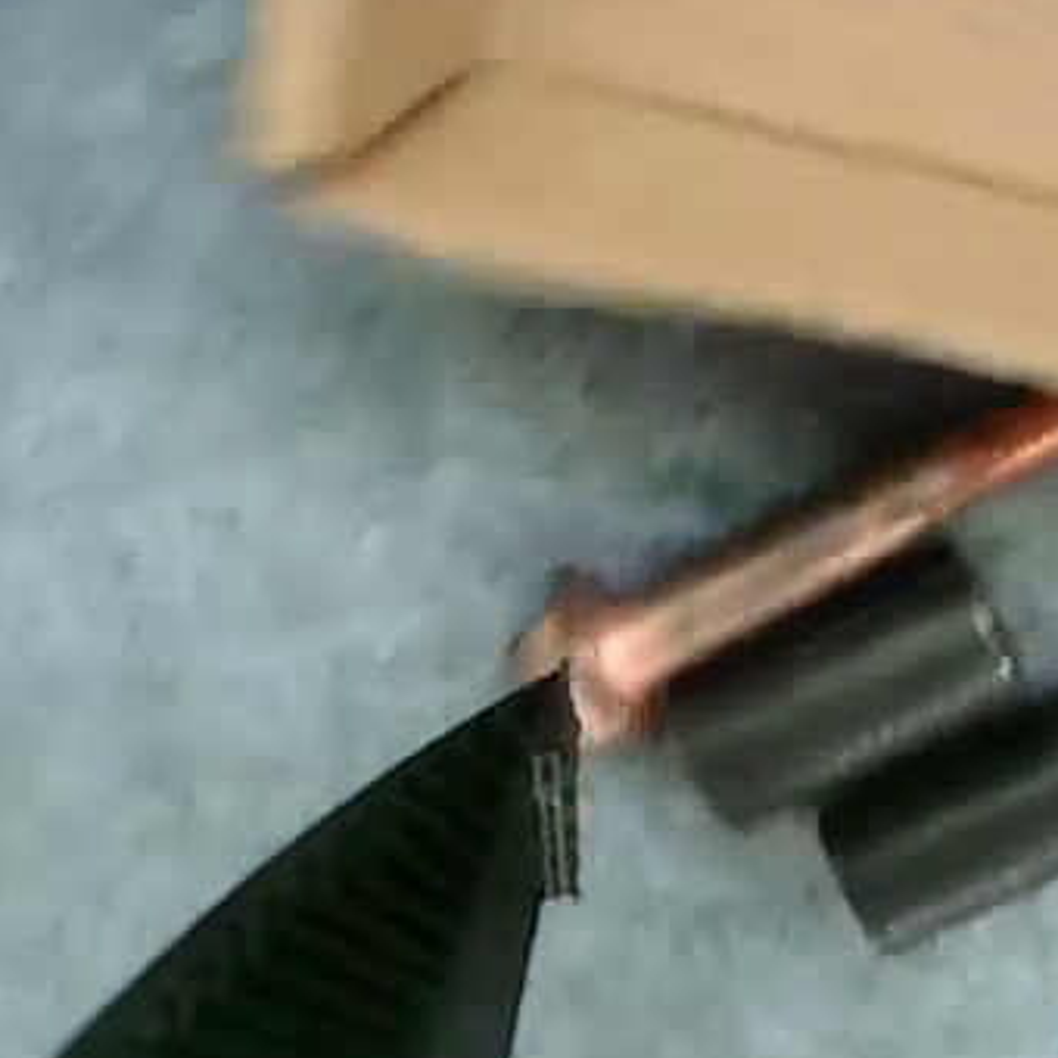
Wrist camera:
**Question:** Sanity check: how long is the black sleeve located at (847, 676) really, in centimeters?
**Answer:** roughly 3.6 centimeters

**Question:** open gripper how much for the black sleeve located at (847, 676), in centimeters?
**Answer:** roughly 1.7 centimeters

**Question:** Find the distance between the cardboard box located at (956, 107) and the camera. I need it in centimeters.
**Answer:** roughly 12.9 centimeters

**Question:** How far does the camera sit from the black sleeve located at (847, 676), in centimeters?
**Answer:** roughly 14.1 centimeters

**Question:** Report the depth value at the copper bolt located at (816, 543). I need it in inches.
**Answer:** roughly 5.6 inches

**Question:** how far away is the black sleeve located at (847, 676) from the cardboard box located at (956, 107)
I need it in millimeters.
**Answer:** roughly 56 millimeters

